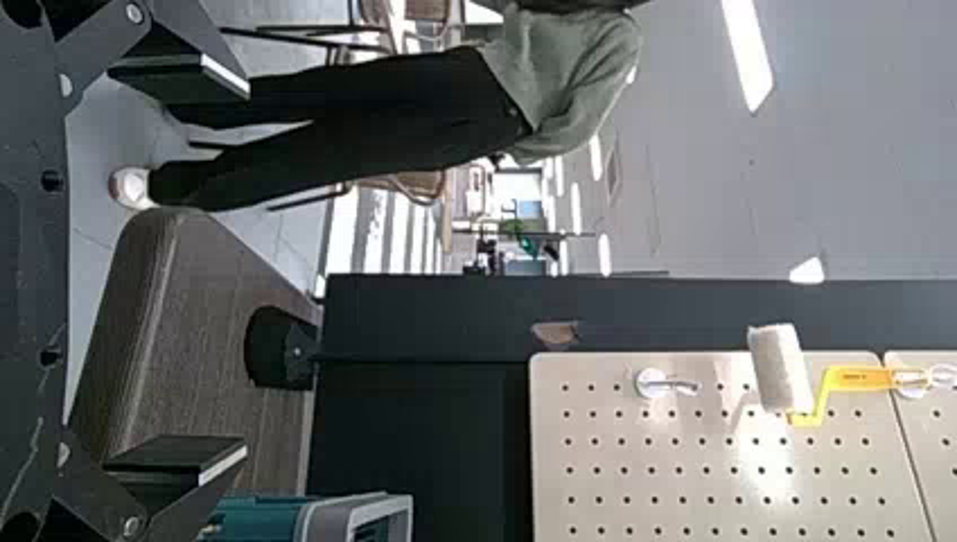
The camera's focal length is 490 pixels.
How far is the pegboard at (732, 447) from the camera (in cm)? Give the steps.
Physical size ≈ 39.2 cm
Edges: (533, 447), (903, 447)
Size in pixels = 903 - 533 = 370 px
Distance = focal length · physical size / size in pixels = 490 · 39.2 / 370 = 51.9 cm
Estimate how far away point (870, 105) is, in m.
2.297
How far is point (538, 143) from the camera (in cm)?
126.7
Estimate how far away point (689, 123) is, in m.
3.682
